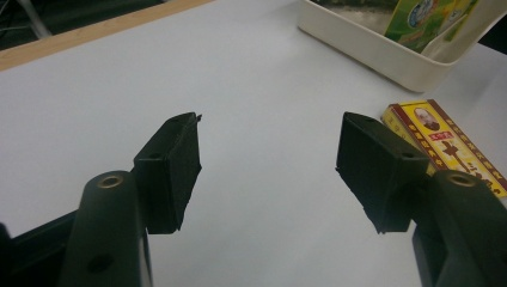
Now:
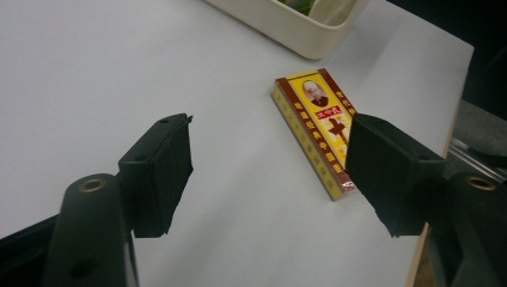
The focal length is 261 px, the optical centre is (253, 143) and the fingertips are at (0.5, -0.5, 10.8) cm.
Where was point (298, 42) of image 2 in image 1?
[405, 76]
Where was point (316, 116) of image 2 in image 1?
[429, 138]
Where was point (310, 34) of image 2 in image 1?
[419, 69]
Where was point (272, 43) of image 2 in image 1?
[378, 77]
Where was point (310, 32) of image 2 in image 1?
[420, 68]
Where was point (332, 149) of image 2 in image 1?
[448, 166]
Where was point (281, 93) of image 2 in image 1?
[395, 116]
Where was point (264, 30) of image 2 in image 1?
[373, 65]
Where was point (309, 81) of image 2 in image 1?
[419, 109]
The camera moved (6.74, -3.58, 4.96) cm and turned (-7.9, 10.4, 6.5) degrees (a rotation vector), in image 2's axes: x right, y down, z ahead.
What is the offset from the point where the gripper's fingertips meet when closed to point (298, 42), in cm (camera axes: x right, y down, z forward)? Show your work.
Same point in image 1: (405, 76)
Lens distortion: small
Without the rotation = (405, 76) rotated by (7.9, -10.4, -6.5) degrees = (343, 29)
Shift in x = 343 - 298 = 45 px
Pixels from centre = 343 - 253 = 90 px
Depth = (focal length * move right - pixels from centre * move ahead) / shift = (261 * 6.74 - 90 * 4.96) / 45 = (1759.14 - 446.4) / 45 = 1312.74 / 45 = 29.2 cm
Right of the camera = (x - centre x) * depth / focal length = (298 - 253) * 29.2 / 261 = 5.0 cm
Down from the camera = (y - centre y) * depth / focal length = (42 - 143) * 29.2 / 261 = -11.3 cm
From the fingertips = (right, down, depth) - fingertips = (5.0, -11.3, 29.2) - (0.5, -0.5, 10.8) = (4.5, -10.8, 18.4) cm
Would the fingertips close on that exact spot? no
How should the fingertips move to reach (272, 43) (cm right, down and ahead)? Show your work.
Same point in image 1: (378, 77)
Lens distortion: small
Without the rotation = (378, 77) rotated by (7.9, -10.4, -6.5) degrees = (318, 32)
Shift in x = 318 - 272 = 46 px
Pixels from centre = 318 - 253 = 65 px
Depth = (focal length * move right - pixels from centre * move ahead) / shift = (261 * 6.74 - 65 * 4.96) / 46 = (1759.14 - 322.4) / 46 = 1436.74 / 46 = 31.2 cm
Right of the camera = (x - centre x) * depth / focal length = (272 - 253) * 31.2 / 261 = 2.3 cm
Down from the camera = (y - centre y) * depth / focal length = (43 - 143) * 31.2 / 261 = -12.0 cm
From the fingertips = (right, down, depth) - fingertips = (2.3, -12.0, 31.2) - (0.5, -0.5, 10.8) = (1.8, -11.5, 20.4) cm
Would the fingertips close on that exact spot? no
